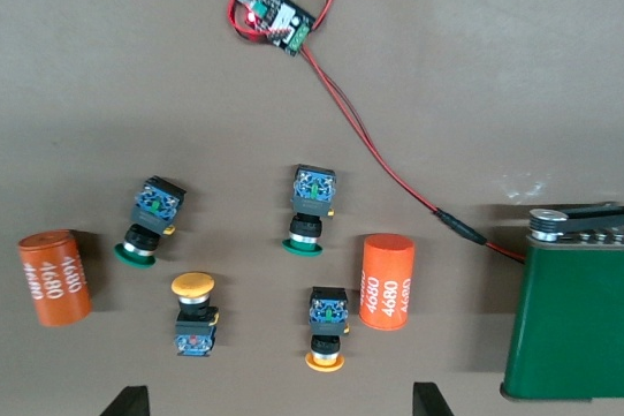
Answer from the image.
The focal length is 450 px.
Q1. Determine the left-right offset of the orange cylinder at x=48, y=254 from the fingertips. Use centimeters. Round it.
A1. Left by 22 cm

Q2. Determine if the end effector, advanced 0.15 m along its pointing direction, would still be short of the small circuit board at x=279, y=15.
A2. Yes

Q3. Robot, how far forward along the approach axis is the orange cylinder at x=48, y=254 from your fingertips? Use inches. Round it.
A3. 9 in

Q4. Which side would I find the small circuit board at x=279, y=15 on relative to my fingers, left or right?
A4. Left

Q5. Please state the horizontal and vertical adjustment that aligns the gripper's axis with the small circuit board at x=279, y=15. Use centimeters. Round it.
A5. Left by 2 cm; up by 21 cm

